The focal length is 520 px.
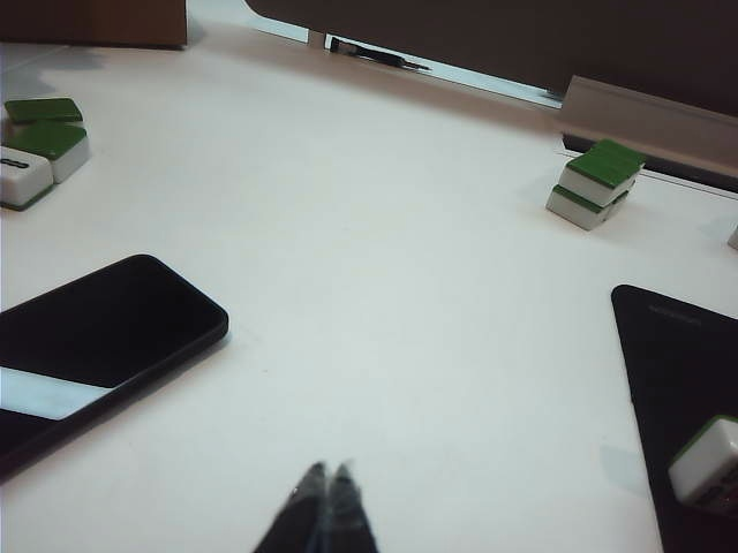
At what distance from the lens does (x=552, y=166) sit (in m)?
0.542

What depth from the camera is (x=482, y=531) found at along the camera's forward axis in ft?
0.725

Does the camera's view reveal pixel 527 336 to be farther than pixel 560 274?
No

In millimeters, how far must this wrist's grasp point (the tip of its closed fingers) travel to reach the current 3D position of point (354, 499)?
138

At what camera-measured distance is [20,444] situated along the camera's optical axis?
20.3 centimetres

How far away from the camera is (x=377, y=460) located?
0.237 metres

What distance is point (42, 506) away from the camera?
195 mm

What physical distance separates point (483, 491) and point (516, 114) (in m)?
0.525

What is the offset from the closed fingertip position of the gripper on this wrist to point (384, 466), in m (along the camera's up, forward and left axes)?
(-0.047, 0.141, -0.012)

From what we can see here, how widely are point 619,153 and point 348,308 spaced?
31.8 cm

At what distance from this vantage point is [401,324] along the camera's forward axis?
31.1cm

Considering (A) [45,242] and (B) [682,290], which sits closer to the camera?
(A) [45,242]

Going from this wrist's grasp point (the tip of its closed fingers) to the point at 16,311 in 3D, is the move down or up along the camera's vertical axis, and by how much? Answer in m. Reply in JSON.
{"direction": "up", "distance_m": 0.022}

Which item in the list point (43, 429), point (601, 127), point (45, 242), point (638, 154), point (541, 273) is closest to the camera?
point (43, 429)

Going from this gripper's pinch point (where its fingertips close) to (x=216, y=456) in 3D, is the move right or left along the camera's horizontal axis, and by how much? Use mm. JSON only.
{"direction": "left", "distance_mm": 60}

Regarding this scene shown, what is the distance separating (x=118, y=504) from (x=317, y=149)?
33.7 centimetres

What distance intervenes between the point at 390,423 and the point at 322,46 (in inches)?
23.08

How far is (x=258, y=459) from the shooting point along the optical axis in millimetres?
227

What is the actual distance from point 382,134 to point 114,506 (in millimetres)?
408

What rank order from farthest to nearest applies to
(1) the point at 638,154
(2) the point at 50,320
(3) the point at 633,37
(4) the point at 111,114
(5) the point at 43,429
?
1. (3) the point at 633,37
2. (1) the point at 638,154
3. (4) the point at 111,114
4. (2) the point at 50,320
5. (5) the point at 43,429

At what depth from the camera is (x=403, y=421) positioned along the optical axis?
256 millimetres

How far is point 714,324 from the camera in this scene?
0.368 metres

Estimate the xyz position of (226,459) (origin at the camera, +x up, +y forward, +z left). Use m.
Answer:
(-0.077, 0.224, 0.065)

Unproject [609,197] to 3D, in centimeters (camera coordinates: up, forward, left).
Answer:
(6.5, 42.7, -18.7)

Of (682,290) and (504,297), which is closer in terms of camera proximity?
(504,297)

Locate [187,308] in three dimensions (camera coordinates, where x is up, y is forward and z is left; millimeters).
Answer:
(-16, 273, 100)

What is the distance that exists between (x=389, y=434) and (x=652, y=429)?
14.5 cm
